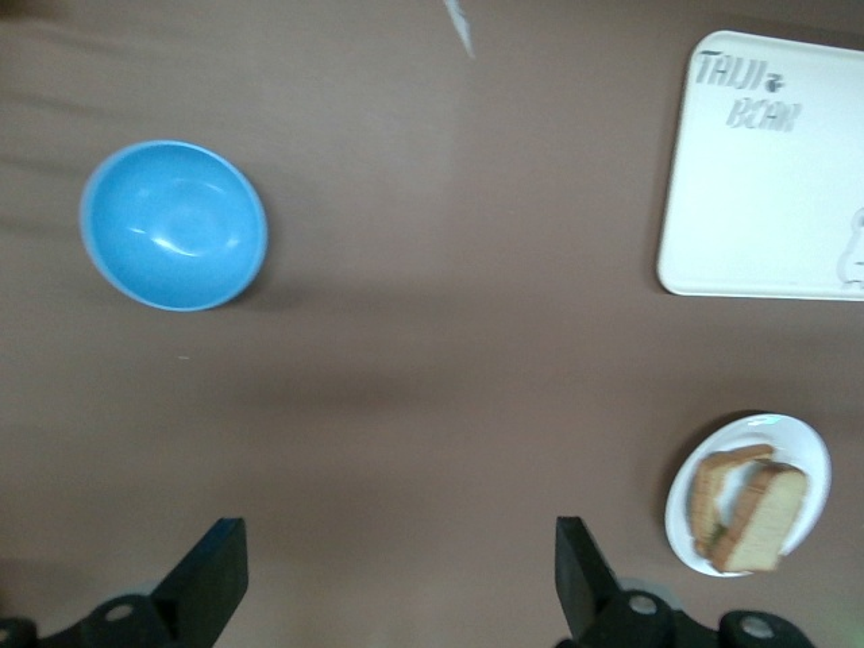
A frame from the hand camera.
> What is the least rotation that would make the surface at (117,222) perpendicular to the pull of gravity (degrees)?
45 degrees
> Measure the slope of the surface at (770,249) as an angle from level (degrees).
1 degree
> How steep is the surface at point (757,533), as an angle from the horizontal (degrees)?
7 degrees
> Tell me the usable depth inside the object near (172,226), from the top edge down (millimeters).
36 mm
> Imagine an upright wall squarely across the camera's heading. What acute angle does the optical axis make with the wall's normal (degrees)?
72 degrees
